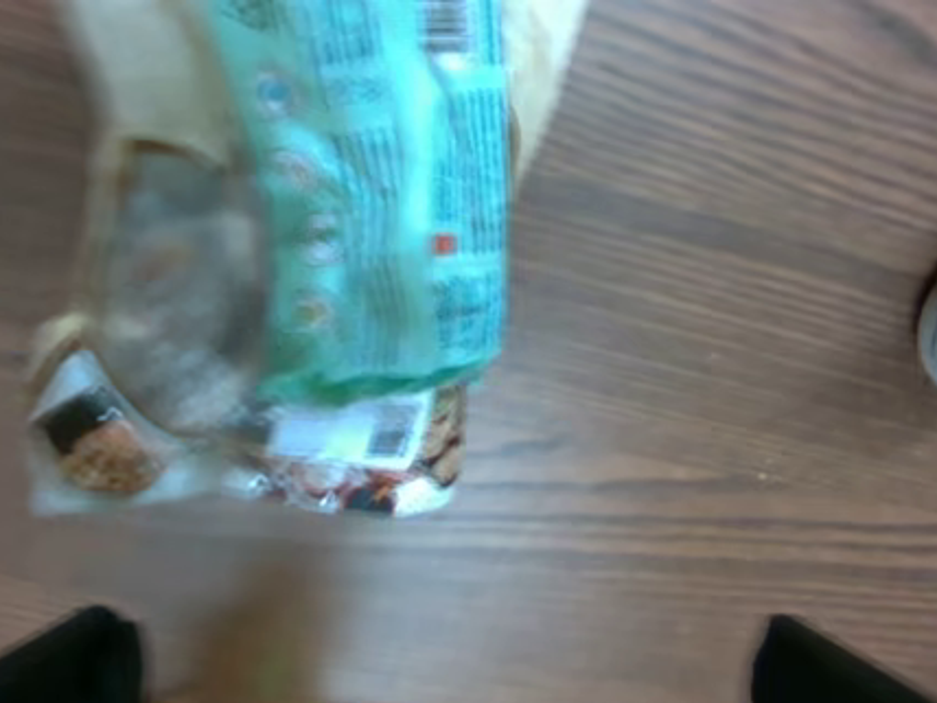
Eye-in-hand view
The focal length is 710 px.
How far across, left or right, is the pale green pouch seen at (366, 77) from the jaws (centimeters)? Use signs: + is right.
-1.5
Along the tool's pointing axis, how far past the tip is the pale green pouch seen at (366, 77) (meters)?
0.111
